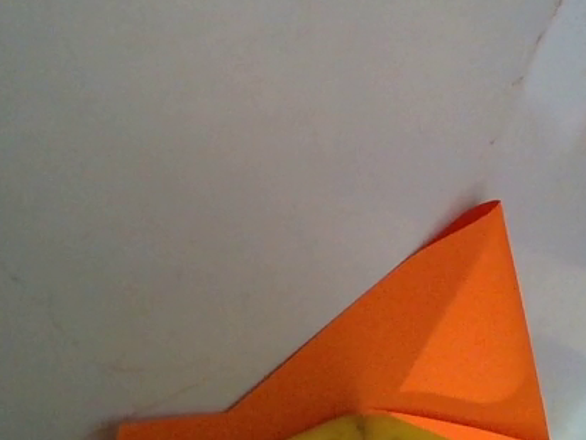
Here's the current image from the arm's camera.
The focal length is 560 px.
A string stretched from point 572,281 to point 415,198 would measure 3.1 inches.
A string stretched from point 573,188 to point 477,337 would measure 2.0 inches.
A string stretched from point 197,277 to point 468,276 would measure 2.1 inches.
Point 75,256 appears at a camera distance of 2.2 inches.
